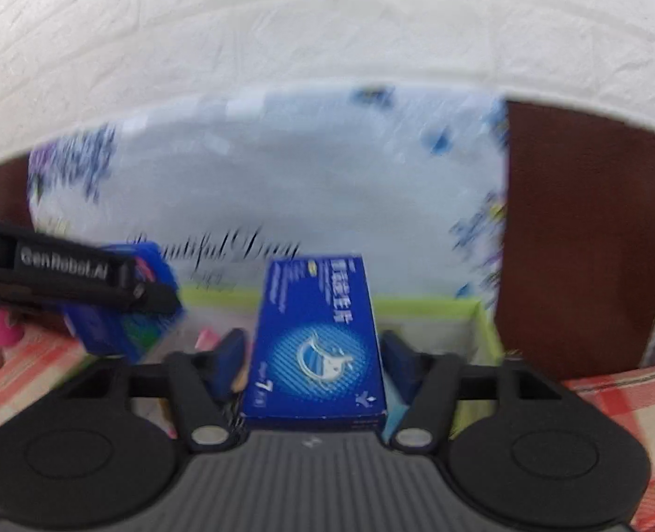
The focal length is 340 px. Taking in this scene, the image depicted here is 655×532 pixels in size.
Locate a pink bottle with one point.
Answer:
(3,330)

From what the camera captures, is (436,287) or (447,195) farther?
(436,287)

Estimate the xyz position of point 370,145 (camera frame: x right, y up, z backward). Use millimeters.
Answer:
(30, 81, -226)

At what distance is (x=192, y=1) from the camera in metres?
0.22

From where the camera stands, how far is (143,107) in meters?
0.26

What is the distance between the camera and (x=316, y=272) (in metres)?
0.16

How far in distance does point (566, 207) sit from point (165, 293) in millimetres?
282

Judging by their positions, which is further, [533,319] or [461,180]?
[533,319]

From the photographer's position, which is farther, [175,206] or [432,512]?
[175,206]

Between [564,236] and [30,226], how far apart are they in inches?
21.98

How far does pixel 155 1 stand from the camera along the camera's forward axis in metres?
0.22

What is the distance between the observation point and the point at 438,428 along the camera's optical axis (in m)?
0.06

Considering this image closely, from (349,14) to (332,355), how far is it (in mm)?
238

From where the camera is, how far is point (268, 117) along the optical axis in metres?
0.23

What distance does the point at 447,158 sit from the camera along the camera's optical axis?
0.22 meters

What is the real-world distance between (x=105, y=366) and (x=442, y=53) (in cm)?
27.0

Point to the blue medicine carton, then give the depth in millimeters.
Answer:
[318,341], 124 millimeters

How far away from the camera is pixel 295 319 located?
13.4 cm

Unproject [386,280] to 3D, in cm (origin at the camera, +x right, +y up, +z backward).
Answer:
(4.5, -1.1, -26.1)
